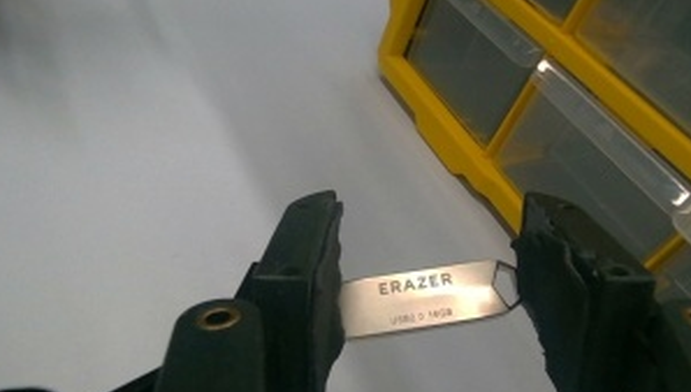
Operator: What is the depth separation between the small silver metal USB stick at pixel column 418, row 298 and point column 446, row 131, the farther of the two?
(A) 5.9 inches
(B) 33.9 inches
(C) 10.5 inches
(D) 18.9 inches
Robot: (C)
Operator: I'm trying to figure out how much farther back point column 126, row 42 is than point column 212, row 240. Any idea?
(A) 3.6 inches
(B) 1.3 inches
(C) 2.2 inches
Robot: (A)
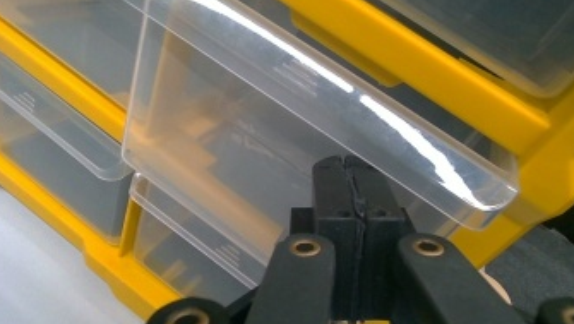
Operator: What is the depth separation between point column 343, row 283 and point column 352, row 33, the farther of the two?
(A) 0.5 inches
(B) 0.1 inches
(C) 0.9 inches
(D) 0.2 inches
Robot: (C)
Operator: I'm trying to figure out how much farther back point column 38, row 76 is than point column 511, row 102. Any idea?
(A) 15.2 inches
(B) 9.4 inches
(C) 5.8 inches
(D) 3.6 inches
Robot: (D)
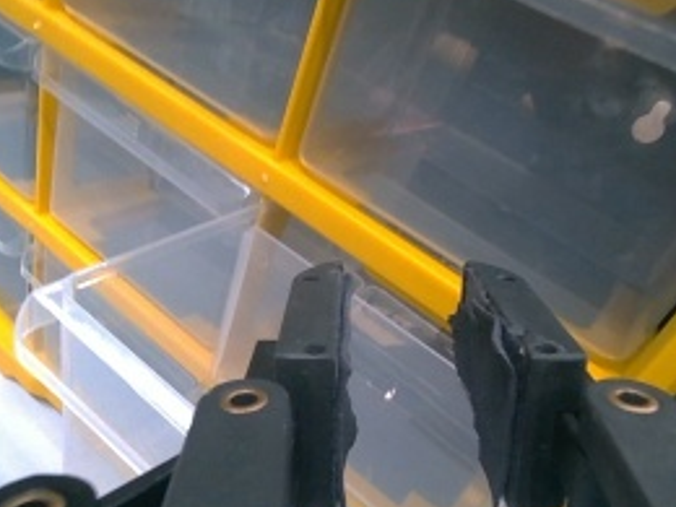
Operator: What is the depth separation between point column 185, row 479 and point column 198, row 367, the farther of the two?
(A) 11.2 inches
(B) 6.9 inches
Robot: (B)
Operator: I'm trying to figure out how much farther back point column 222, row 1 is than point column 289, row 349. Any idea?
(A) 2.8 inches
(B) 4.0 inches
Robot: (B)
